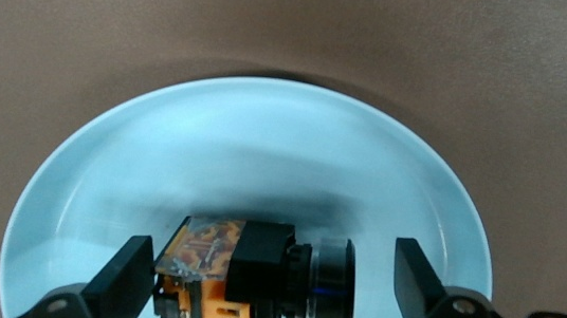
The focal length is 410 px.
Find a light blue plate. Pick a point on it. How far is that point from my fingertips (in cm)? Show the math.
Where the fingertips would meet: at (273, 259), depth ~ 16.4 cm
Light blue plate: at (259, 148), depth ~ 15.6 cm
Ahead = object depth - fingertip depth = 15.6 - 16.4 = -0.8 cm
Right of the fingertips ~ -0.5 cm
Down from the fingertips ~ -4.6 cm
Distance = sqrt(ahead**2 + right**2 + down**2) = sqrt((-0.8)**2 + (-0.5)**2 + (-4.6)**2) = 4.7 cm
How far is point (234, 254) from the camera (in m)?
0.141
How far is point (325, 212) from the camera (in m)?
0.166
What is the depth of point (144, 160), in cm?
15.6
